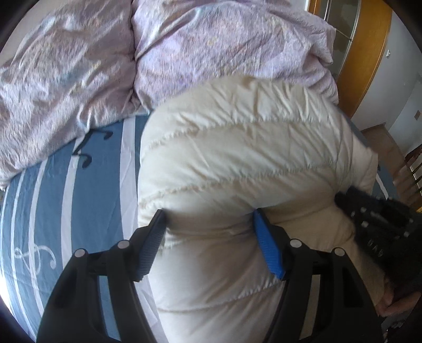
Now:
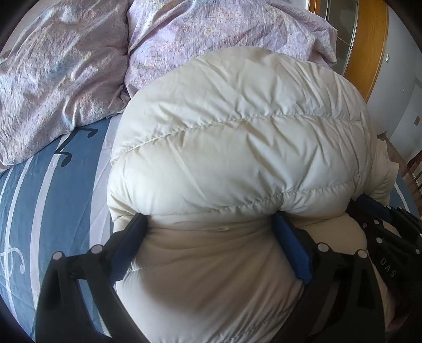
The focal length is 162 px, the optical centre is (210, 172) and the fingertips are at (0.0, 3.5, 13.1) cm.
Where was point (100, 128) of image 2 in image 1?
[115, 131]
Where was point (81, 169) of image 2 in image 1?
[103, 169]
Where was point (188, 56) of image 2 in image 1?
[193, 65]
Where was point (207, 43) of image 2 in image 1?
[210, 54]
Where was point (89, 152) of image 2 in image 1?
[108, 153]
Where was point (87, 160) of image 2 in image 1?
[108, 160]
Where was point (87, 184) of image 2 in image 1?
[111, 182]
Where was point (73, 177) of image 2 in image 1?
[96, 177]
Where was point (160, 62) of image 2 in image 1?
[167, 71]
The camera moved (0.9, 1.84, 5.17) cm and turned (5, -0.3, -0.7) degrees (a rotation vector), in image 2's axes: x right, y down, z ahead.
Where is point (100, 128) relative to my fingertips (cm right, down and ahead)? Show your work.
Match in image 1: (115, 131)
Lens distortion: too large to triangulate
Estimated depth ~ 23.9 cm
Right of the camera ~ -20.1 cm
Down from the camera ~ -7.9 cm
From the fingertips = (right, down, depth) - fingertips = (-20.1, -7.9, 23.9) - (0.0, 3.5, 13.1) = (-20.1, -11.4, 10.8) cm
Is that point where the fingertips would close? no
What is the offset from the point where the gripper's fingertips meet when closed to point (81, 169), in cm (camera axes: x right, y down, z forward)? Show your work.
Match in image 1: (103, 169)
Lens distortion: too large to triangulate
Estimated depth ~ 18.0 cm
Right of the camera ~ -18.7 cm
Down from the camera ~ -0.4 cm
From the fingertips = (right, down, depth) - fingertips = (-18.7, -0.4, 18.0) - (0.0, 3.5, 13.1) = (-18.7, -3.9, 4.9) cm
Is that point where the fingertips would close? no
